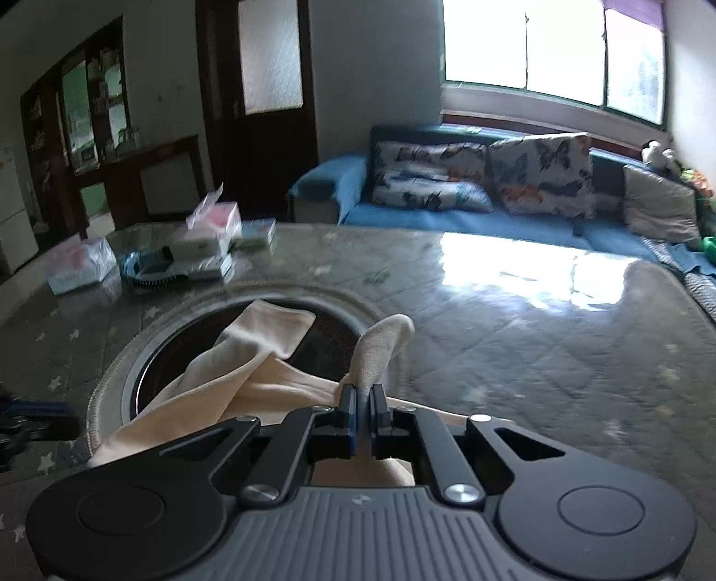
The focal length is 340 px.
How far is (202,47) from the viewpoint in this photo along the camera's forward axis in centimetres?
178.9

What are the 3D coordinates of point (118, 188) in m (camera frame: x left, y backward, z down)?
(1.984, -2.248, -0.880)

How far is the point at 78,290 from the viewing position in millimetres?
455

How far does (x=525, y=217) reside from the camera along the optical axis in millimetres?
1526

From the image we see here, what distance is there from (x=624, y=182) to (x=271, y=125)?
235.4 centimetres

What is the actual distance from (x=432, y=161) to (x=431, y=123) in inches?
13.09

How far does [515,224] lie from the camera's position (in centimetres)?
144.9

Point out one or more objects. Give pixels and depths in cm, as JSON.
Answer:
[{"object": "desk", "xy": [545, 323], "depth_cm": 33.5}]

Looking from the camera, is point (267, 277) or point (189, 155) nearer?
point (267, 277)

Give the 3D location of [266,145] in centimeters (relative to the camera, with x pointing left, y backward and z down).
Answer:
(65.9, -226.9, -105.7)

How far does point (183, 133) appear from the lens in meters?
2.134

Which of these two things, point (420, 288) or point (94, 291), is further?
point (94, 291)

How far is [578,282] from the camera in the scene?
399mm

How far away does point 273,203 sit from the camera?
95.88 inches

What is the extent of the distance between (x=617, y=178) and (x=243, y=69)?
8.744 feet

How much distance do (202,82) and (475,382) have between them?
2588 millimetres

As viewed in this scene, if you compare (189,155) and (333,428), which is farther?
(189,155)

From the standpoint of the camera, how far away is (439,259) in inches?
18.27
